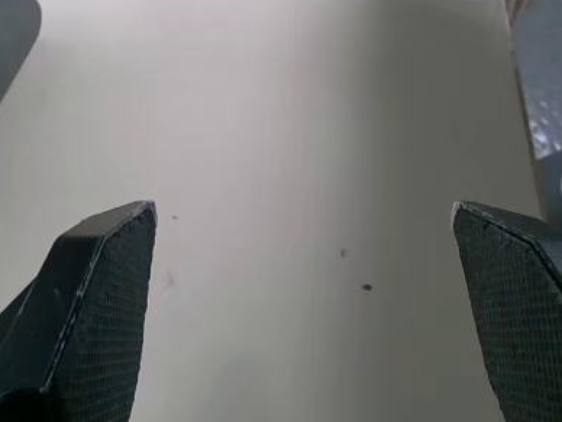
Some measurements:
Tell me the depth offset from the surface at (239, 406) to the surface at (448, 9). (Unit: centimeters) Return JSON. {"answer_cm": 10.5}
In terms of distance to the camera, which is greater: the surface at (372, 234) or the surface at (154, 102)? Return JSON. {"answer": "surface at (154, 102)"}
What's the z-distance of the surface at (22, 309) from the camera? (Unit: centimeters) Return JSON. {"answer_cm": 6.7}
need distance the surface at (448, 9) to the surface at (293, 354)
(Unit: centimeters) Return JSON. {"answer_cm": 17.9}
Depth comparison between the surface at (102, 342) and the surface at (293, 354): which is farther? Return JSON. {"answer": "surface at (293, 354)"}
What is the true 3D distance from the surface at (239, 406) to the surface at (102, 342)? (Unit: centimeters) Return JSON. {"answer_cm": 9.0}
